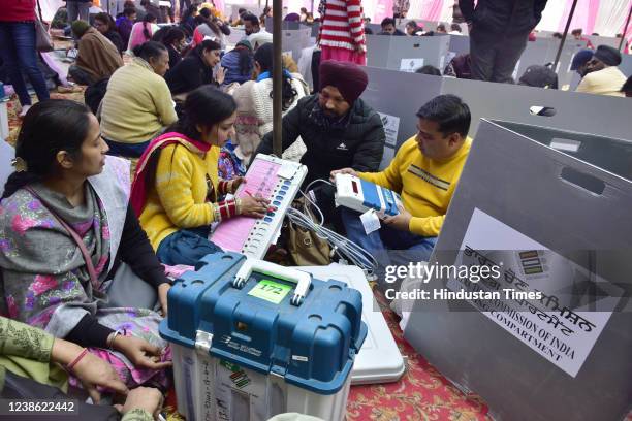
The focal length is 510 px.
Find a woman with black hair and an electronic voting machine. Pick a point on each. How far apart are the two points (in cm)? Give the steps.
Woman with black hair: pixel (190, 181), depth: about 191.4 cm
Electronic voting machine: pixel (279, 197), depth: about 204.7 cm
Gap in the image plane: about 33.1 cm
Depth gap = 204.7 - 191.4 = 13.3 cm
Distance = sqrt(gap in the image plane^2 + depth gap^2) = sqrt(33.1^2 + 13.3^2) = 35.7 cm
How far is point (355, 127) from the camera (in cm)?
241.4
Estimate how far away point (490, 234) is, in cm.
138.9
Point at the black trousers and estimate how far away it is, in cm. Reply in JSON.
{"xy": [495, 55], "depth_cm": 322.1}
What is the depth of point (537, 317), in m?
1.320
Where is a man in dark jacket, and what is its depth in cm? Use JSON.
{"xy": [334, 128], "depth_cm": 242.9}
